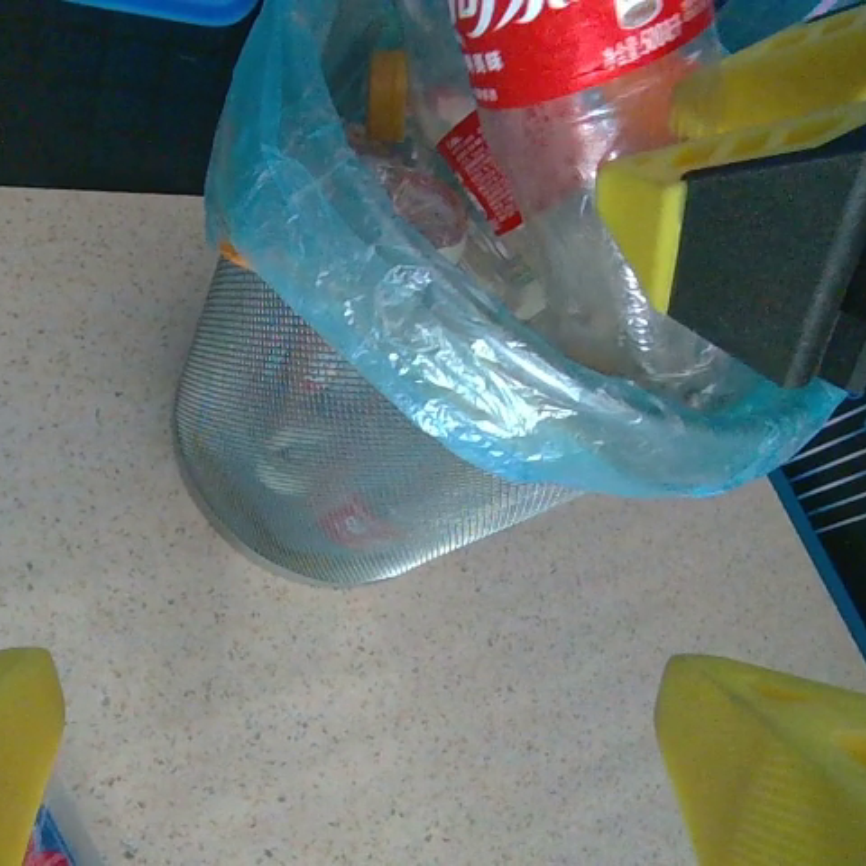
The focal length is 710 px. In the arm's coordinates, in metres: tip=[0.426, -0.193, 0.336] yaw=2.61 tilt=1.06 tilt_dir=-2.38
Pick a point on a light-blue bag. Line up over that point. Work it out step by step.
Light-blue bag: pixel (480, 383)
Spot straight below the gripper: (77, 789)
Gap right in the image ≈ 0.062 m
Gap up in the image ≈ 0.096 m
Image right, in the arm's axes = (cos(yaw), sin(yaw)) = (cos(2.61), sin(2.61)) = (-0.862, 0.507)
Image up, in the arm's axes = (-sin(yaw), cos(yaw)) = (-0.507, -0.862)
Move = gap right * image right + gap up * image up = 0.062 * (-0.862, 0.507) + 0.096 * (-0.507, -0.862) = (-0.102, -0.051) m
Target = tip + move = (0.426, -0.193) + (-0.102, -0.051) = (0.324, -0.244) m
Distance to move = sqrt((-0.102)^2 + (-0.051)^2) = 0.114 m
Already lined up (within 0.02 m)? 0.114 >= 0.02, so no
